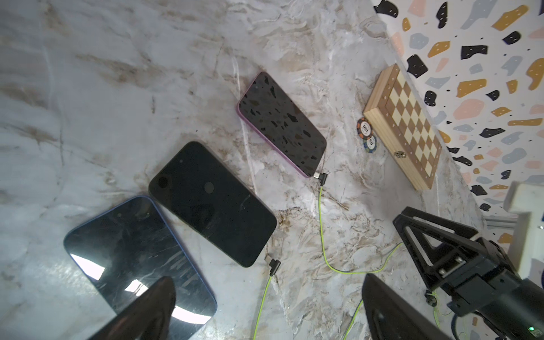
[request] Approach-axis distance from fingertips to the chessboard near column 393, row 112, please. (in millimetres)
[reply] 316 millimetres
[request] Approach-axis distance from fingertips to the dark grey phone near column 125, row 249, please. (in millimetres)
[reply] 64 millimetres
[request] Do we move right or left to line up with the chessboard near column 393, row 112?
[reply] Right
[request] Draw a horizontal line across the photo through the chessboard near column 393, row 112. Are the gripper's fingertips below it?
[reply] Yes
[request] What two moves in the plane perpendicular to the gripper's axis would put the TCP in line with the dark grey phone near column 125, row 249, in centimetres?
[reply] 13.0 centimetres to the left; 4.5 centimetres down
